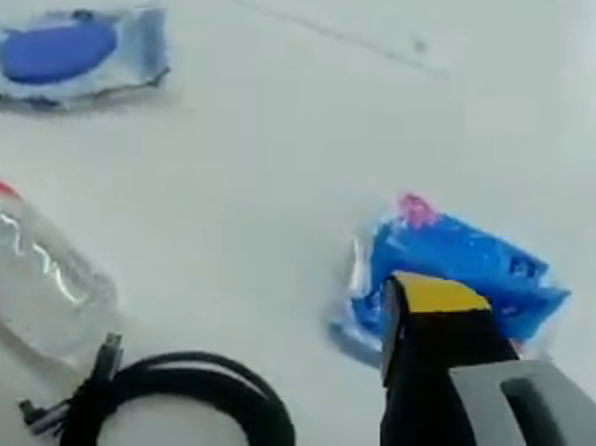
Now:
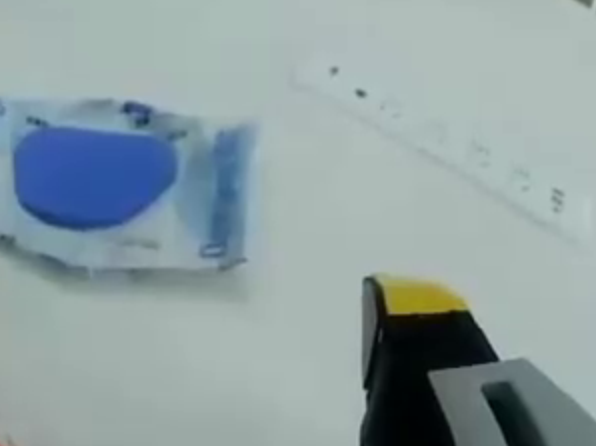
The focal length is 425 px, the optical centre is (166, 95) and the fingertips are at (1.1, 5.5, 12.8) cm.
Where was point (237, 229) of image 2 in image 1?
[162, 59]
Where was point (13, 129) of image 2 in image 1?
out of view
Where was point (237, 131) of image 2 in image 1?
[155, 8]
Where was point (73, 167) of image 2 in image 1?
[42, 48]
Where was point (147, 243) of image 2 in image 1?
[100, 76]
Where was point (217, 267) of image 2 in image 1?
[151, 80]
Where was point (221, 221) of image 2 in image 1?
[150, 57]
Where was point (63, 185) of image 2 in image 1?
[36, 60]
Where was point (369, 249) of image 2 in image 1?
[278, 89]
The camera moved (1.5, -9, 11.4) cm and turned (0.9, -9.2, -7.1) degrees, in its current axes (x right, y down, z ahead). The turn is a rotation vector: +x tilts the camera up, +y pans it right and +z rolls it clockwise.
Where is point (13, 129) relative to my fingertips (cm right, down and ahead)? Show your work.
Same point in image 1: out of view, so can't triangulate
Depth by eye ≈ 29.3 cm
Right of the camera ≈ -11.1 cm
Down from the camera ≈ 2.5 cm
Offset = (right, down, depth) - fingertips = (-11.1, 2.5, 29.3) - (1.1, 5.5, 12.8) = (-12.2, -3.0, 16.5) cm
Between the fingers? no
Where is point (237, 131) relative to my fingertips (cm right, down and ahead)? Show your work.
Same point in image 1: (155, 8)
Lens distortion: small
Without the rotation = (155, 8) rotated by (-0.9, 9.2, 7.1) degrees = (234, 18)
Parallax in y = 18 - 131 = -113 px
Pixels from centre = 18 - 95 = -77 px
Depth = (focal length · move down - pixels from centre · move ahead) / parallax = (425 · (-9) - (-77) · 11.4) / (-113) = (-3825 - (-877.8)) / (-113) = -2947.2 / (-113) = 26.1 cm
Right of the camera = (x - centre x) · depth / focal length = (237 - 166) · 26.1 / 425 = 4.4 cm
Down from the camera = (y - centre y) · depth / focal length = (131 - 95) · 26.1 / 425 = 2.2 cm
Offset = (right, down, depth) - fingertips = (4.4, 2.2, 26.1) - (1.1, 5.5, 12.8) = (3.3, -3.3, 13.3) cm
Between the fingers? no
